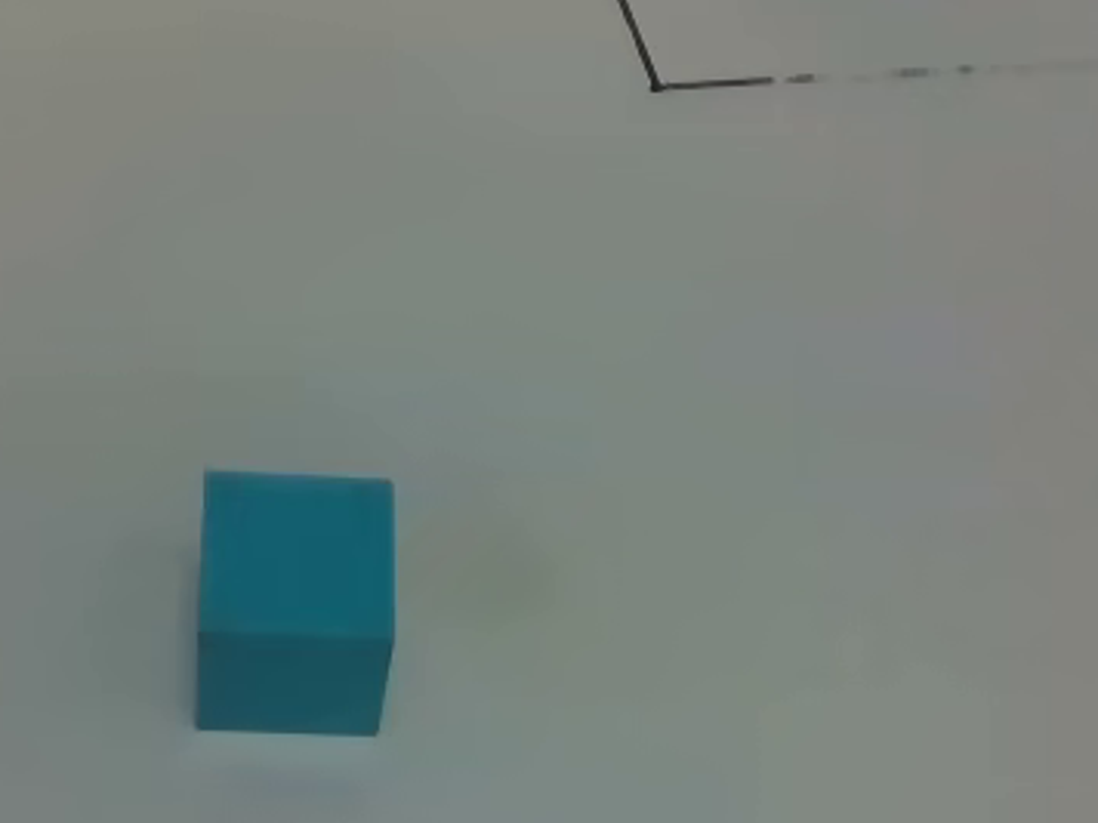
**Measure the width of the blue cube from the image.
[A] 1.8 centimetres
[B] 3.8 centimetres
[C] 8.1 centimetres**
[B] 3.8 centimetres

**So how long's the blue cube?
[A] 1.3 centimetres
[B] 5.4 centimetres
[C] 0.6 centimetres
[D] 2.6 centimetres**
[B] 5.4 centimetres

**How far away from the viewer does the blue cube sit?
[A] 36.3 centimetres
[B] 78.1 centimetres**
[A] 36.3 centimetres

